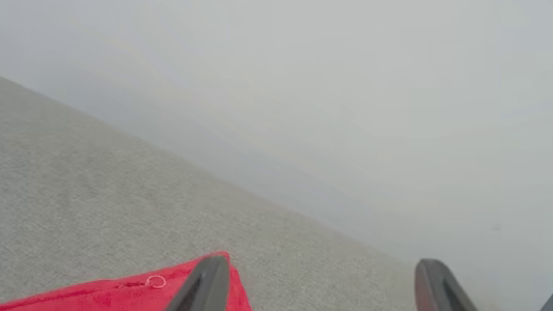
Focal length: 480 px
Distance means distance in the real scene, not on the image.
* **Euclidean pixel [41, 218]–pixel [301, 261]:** 197 mm.
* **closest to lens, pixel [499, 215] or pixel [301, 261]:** Pixel [301, 261].
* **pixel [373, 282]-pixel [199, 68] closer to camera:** Pixel [373, 282].
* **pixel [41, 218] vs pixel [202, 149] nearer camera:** Pixel [41, 218].
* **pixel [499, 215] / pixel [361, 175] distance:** 181 mm.
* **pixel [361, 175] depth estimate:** 643 mm.
